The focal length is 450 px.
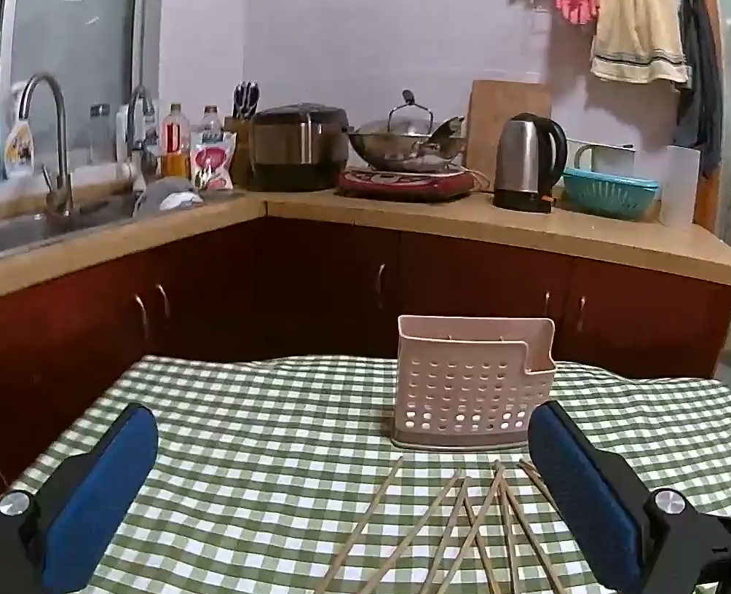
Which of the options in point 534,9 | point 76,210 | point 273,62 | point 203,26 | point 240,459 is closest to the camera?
point 240,459

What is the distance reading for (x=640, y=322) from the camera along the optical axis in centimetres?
77.2

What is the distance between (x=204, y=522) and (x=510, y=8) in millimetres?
1505

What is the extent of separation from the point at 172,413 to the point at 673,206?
3.903 feet

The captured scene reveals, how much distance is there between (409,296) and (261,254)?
397 millimetres

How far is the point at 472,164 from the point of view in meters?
1.329

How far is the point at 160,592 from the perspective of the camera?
0.288 metres

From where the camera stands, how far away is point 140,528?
355 mm

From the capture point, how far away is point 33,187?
3.246 feet

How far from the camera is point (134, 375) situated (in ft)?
2.086

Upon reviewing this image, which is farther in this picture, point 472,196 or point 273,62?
point 273,62

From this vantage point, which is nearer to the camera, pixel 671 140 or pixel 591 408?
pixel 591 408

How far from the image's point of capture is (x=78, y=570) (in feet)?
0.209

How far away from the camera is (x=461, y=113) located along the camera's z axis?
1.346 meters

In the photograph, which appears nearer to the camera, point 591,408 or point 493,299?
point 591,408

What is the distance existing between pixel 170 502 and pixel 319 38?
1.593 meters

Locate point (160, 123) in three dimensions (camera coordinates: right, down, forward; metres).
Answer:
(-0.656, -0.557, 1.262)

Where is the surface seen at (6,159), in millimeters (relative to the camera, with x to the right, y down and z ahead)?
(-1006, -380, 919)

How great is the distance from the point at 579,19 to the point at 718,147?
53.0cm

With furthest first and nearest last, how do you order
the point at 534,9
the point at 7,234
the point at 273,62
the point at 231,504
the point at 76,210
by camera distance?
the point at 273,62 > the point at 534,9 > the point at 76,210 > the point at 7,234 > the point at 231,504

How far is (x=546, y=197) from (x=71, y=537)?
3.510 feet

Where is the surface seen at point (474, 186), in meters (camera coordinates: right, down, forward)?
(0.317, -0.317, 1.251)

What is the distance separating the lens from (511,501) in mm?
417
